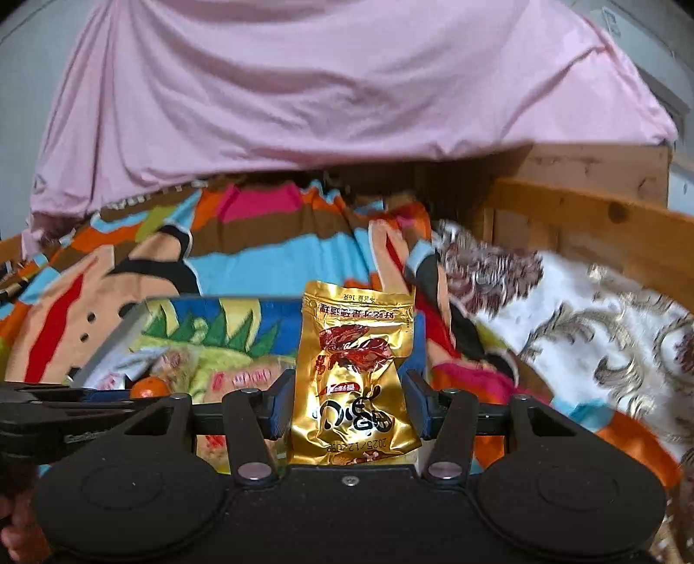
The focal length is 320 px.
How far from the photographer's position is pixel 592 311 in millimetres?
222

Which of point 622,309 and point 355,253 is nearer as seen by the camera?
point 622,309

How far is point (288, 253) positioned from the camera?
0.435 meters

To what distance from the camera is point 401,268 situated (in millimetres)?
433

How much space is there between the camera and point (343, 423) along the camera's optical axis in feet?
0.411

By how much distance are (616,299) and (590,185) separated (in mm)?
194

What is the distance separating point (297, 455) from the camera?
11.9cm

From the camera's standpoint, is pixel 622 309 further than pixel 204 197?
No

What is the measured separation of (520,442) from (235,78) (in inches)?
27.59

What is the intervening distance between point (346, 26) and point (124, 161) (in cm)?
55.9

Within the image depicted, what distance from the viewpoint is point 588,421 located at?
0.156 m

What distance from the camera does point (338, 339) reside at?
0.483ft

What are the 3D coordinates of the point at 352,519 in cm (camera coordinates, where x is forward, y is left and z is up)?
(4.4, 0.0, -3.6)

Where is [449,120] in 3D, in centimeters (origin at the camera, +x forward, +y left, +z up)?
(46.7, -16.4, 29.9)

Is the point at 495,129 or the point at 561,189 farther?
the point at 495,129

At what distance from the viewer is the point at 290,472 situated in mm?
56

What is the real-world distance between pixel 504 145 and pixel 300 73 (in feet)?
1.216

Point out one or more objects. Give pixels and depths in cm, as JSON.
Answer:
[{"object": "snack pouch", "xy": [353, 378], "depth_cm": 13.7}]
